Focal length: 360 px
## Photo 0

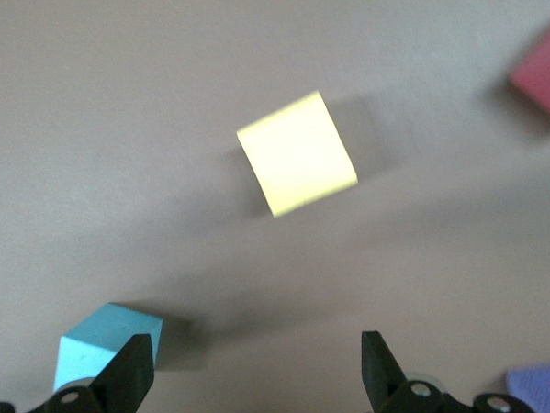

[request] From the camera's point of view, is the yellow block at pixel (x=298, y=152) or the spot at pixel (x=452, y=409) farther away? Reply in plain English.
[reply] the yellow block at pixel (x=298, y=152)
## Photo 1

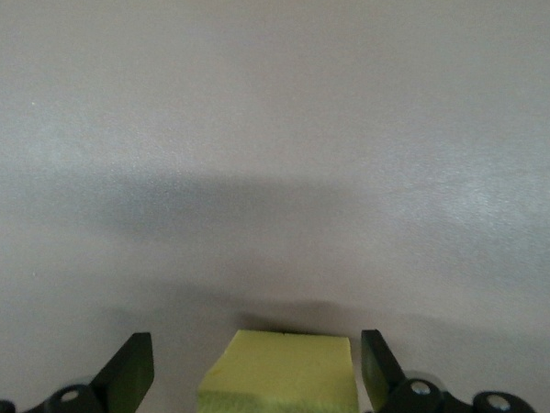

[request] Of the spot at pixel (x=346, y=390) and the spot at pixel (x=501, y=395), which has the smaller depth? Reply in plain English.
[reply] The spot at pixel (x=501, y=395) is nearer.
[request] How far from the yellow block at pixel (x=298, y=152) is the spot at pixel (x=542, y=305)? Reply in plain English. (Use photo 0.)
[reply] My estimate is 23.7 cm.
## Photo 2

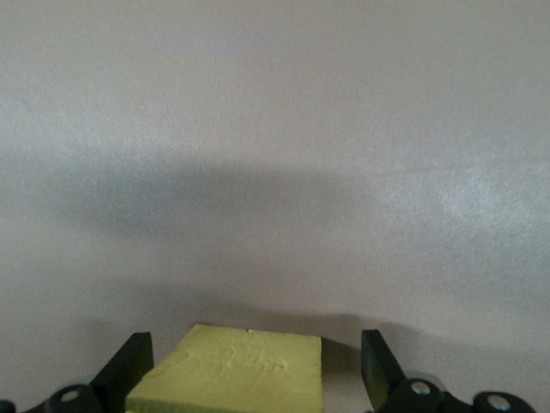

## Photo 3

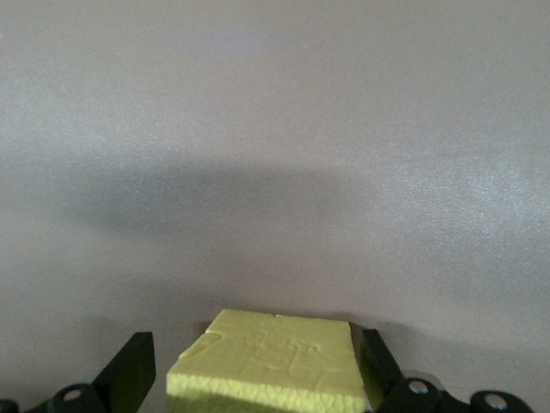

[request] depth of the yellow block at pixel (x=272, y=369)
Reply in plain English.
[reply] About 11.6 cm.
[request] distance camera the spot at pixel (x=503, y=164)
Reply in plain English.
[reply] Maybe 15.3 cm.
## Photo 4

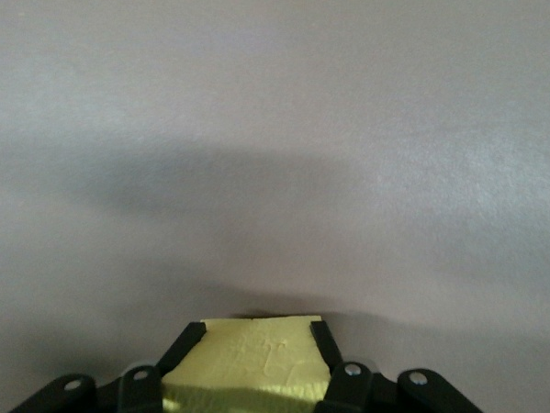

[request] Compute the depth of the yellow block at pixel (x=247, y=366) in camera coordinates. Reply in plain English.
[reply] Around 11.8 cm.
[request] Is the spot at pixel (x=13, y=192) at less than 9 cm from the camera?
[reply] No
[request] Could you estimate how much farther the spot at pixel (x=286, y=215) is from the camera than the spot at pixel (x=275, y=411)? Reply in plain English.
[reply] It's 7.0 cm deeper.
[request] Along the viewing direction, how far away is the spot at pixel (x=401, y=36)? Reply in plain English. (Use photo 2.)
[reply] It's roughly 15.5 cm from the lens.
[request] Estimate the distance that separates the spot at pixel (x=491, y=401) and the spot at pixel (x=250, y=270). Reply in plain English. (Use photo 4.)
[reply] It comes to 13.6 cm.
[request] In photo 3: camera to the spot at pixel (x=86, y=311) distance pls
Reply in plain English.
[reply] About 18.0 cm.
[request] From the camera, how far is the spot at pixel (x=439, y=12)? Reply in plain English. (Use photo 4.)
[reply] 16.4 cm, roughly.
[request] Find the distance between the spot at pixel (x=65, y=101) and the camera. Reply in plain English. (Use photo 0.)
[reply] The camera is 31.6 cm from the spot at pixel (x=65, y=101).
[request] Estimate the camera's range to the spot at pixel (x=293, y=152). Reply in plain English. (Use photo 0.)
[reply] That's 23.0 cm.
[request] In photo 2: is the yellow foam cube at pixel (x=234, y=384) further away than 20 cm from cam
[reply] No
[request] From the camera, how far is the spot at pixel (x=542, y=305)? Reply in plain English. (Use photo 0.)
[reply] It's about 28.0 cm away.
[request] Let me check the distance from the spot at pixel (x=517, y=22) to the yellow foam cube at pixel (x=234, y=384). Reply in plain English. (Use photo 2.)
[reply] About 18.5 cm.
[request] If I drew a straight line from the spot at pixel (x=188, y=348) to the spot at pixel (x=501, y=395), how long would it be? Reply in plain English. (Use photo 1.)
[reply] Roughly 15.4 cm.
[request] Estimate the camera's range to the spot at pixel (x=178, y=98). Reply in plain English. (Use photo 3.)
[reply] Depth: 17.1 cm.
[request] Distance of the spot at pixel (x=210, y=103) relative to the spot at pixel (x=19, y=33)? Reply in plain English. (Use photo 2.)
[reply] It comes to 10.5 cm.
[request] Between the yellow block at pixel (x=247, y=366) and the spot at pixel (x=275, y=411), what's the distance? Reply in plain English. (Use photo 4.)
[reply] ~1.6 cm
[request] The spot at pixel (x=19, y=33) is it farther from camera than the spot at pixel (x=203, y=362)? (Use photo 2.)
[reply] Yes
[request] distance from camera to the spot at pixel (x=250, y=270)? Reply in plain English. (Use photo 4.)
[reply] Somewhere near 18.5 cm.
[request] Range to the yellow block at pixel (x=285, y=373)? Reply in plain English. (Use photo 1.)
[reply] 14.5 cm, roughly.
